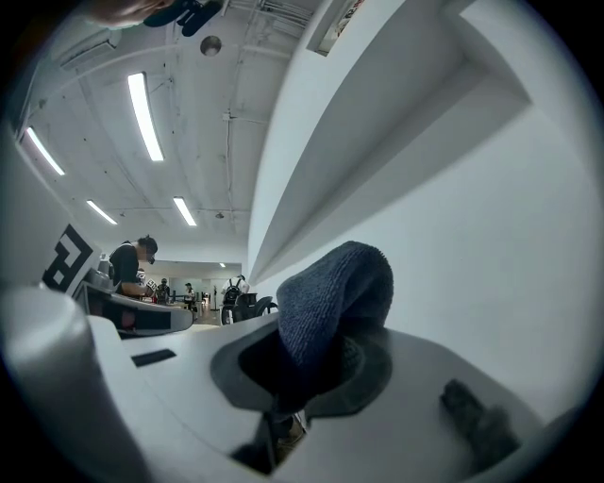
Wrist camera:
Q1. Can you tell how much farther the camera is from the point at (197, 159) than from the dark blue cloth at (335, 289), in cm? Leave out the unit.
A1. 180.8

Q2. When you look at this picture and think about how far things are from the camera, which would you say is nearer, the point at (401, 318) or the point at (242, 330)?
A2. point at (242, 330)

Q3. Report the depth value at the point at (223, 137). Use cm. Leave out the unit.
A3. 165.2

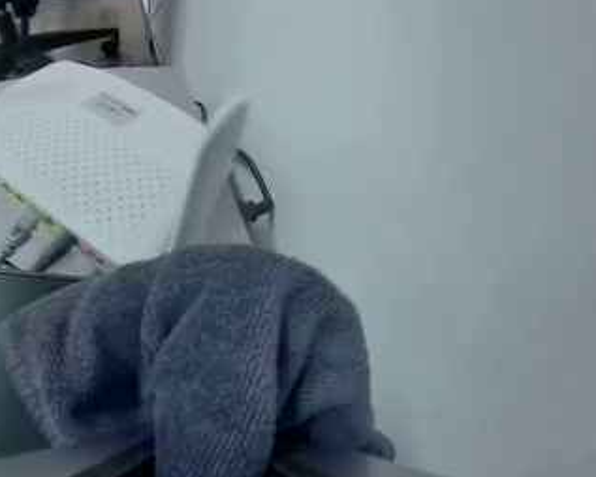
Q4. Can you tell how much farther the camera is from the white router at (98, 162) than from the blue-grey cloth at (202, 350), in cm? Leave out the unit.
A4. 7.1

Q5. When you look at this picture and think about how far things are from the camera, which would you say is nearer, the point at (68, 301) or the point at (420, 276)?
A5. point at (68, 301)

Q6. Report the depth value at the point at (8, 389). Use cm. Leave out the unit.
A6. 6.0

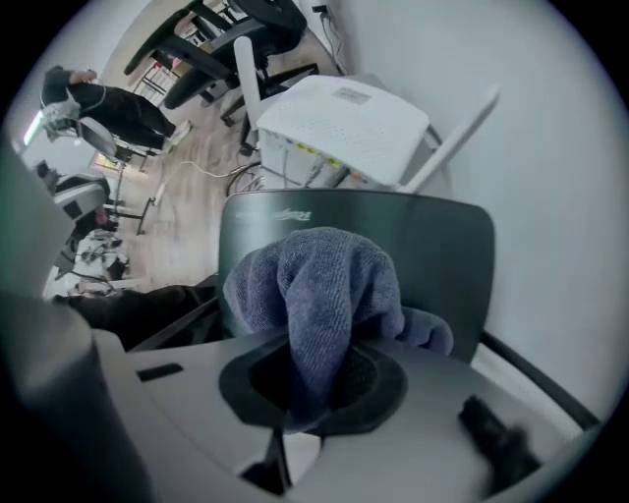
Q7. Can you tell how much farther the camera is from the point at (402, 162) than from the dark router at (447, 247), in cm? Leave out the unit.
A7. 2.1

Q8. When you look at this picture and think about how far things are from the camera, which would you say is nearer, the point at (251, 158) or the point at (397, 307)?
A8. point at (397, 307)

Q9. Report the depth value at the point at (271, 202). Use cm. Leave out the unit.
A9. 11.7

